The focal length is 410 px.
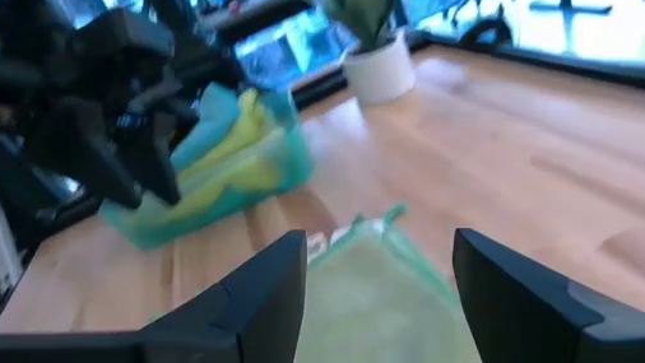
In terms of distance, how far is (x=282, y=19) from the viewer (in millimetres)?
1008

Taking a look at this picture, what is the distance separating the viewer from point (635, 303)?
228 mm

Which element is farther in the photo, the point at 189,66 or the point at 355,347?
the point at 189,66

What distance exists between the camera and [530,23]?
2961 mm

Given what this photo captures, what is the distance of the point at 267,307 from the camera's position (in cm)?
7.1

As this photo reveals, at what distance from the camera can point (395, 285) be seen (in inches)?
12.32

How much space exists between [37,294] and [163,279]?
0.676 ft

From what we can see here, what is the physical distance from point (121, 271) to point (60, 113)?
29.4cm

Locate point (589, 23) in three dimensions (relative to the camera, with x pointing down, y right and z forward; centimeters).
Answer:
(-103.3, 174.3, 257.2)

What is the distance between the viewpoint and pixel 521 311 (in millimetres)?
71

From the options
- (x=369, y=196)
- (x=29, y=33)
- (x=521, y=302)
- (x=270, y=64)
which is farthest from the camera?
(x=270, y=64)

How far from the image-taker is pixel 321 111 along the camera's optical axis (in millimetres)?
671

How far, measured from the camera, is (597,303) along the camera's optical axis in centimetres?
6.4

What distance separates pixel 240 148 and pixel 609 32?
9.042 ft

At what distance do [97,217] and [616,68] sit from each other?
2.401 ft

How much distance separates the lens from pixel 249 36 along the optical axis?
994mm

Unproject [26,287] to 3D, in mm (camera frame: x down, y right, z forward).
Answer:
(138, -386, 559)

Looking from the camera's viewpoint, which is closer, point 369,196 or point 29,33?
point 29,33

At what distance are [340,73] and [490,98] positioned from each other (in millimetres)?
313

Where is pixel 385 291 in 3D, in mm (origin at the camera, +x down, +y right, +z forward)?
(83, 48, 312)

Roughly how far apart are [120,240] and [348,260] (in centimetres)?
35.8

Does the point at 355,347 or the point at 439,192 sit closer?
the point at 355,347

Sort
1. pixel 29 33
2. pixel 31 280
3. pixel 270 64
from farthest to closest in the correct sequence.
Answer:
pixel 270 64 → pixel 31 280 → pixel 29 33
